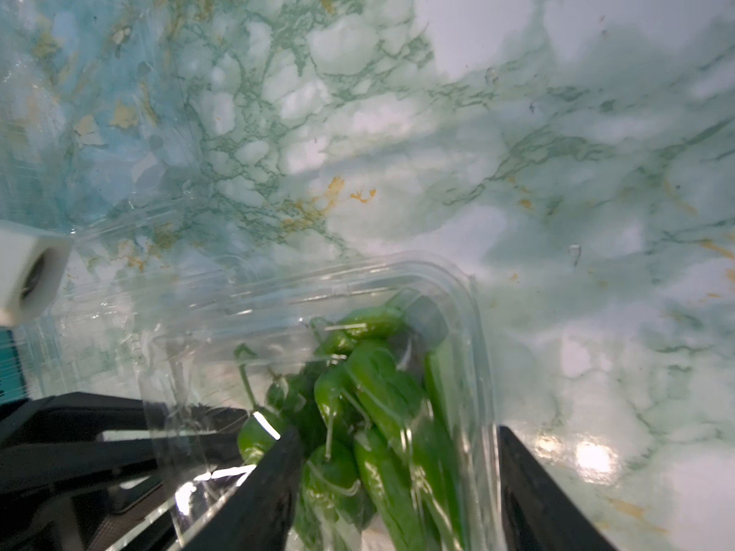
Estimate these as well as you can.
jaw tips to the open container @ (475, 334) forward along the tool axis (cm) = 4.7
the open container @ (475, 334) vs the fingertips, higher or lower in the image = higher
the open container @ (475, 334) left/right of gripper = right
